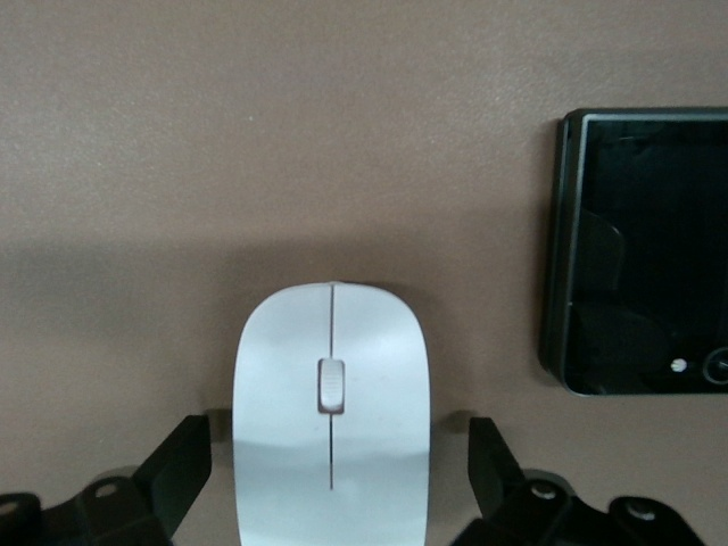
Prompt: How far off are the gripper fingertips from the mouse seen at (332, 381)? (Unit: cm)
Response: approx. 5.5 cm

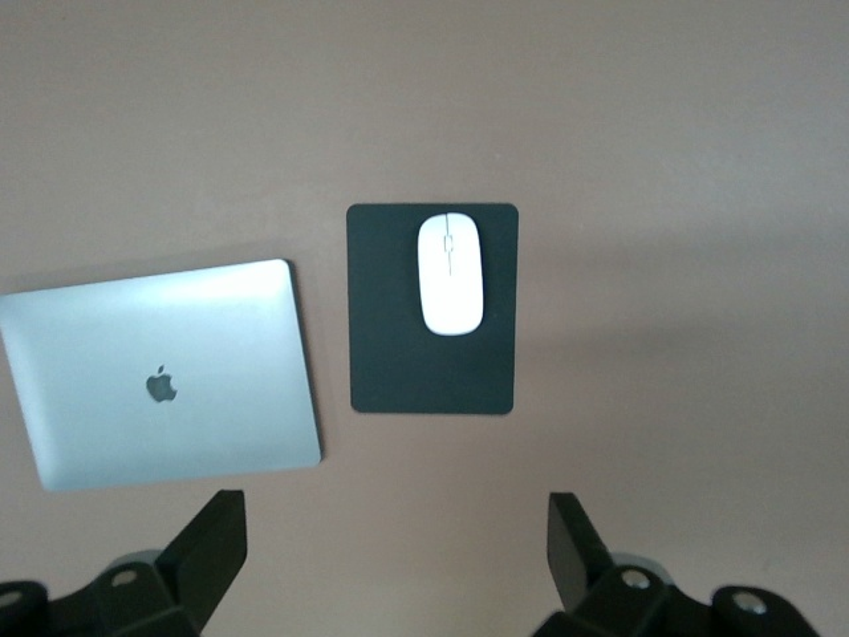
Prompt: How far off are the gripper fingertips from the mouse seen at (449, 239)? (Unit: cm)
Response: approx. 34.2 cm

